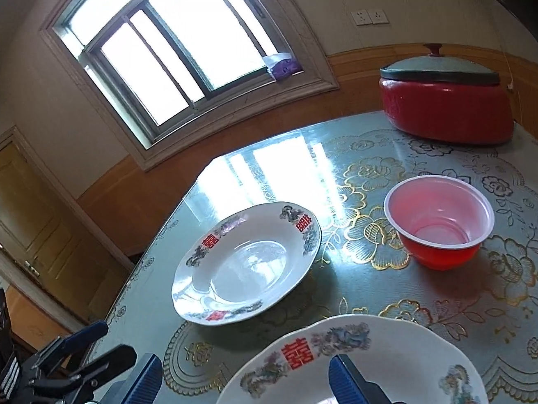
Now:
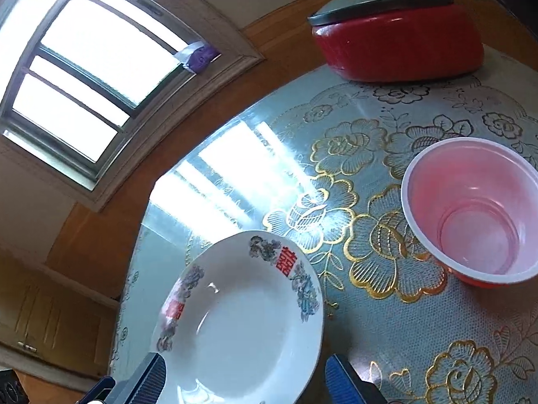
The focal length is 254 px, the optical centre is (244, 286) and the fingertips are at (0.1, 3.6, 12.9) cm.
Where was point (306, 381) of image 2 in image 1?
[296, 283]
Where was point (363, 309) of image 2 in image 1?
[346, 267]
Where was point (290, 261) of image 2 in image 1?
[306, 223]
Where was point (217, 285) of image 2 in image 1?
[248, 233]
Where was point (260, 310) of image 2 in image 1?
[274, 252]
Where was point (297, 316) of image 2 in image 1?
[300, 254]
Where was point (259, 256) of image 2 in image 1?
[286, 218]
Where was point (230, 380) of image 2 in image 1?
[237, 292]
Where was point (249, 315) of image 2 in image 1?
[265, 255]
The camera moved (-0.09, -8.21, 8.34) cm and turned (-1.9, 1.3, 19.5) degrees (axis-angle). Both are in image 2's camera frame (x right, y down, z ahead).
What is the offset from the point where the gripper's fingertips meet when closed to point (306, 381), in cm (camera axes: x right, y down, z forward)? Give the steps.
In image 1: (296, 283)
Lens distortion: small
Without the rotation = (296, 283) rotated by (1.9, -1.3, -19.5) degrees = (285, 259)
Parallax in y = 259 - 381 = -122 px
Pixels from centre = 259 - 286 = -27 px
Depth = (focal length × move down - pixels from centre × move ahead) / parallax = (254 × (-8.21) - (-27) × 8.34) / (-122) = (-2085.34 - (-225.18)) / (-122) = -1860.16 / (-122) = 15.2 cm
Right of the camera ≈ 4.0 cm
Down from the camera ≈ 6.1 cm
Offset = (right, down, depth) - fingertips = (4.0, 6.1, 15.2) - (0.1, 3.6, 12.9) = (3.9, 2.5, 2.3) cm
Would closing now pinch that exact spot? no
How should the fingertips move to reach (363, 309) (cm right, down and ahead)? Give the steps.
In image 1: (346, 267)
Lens distortion: too large to triangulate
Estimated depth ≈ 18.0 cm
Right of the camera ≈ 9.1 cm
Down from the camera ≈ 1.7 cm
Offset = (right, down, depth) - fingertips = (9.1, 1.7, 18.0) - (0.1, 3.6, 12.9) = (9.0, -1.9, 5.1) cm
Would closing now pinch that exact spot? no
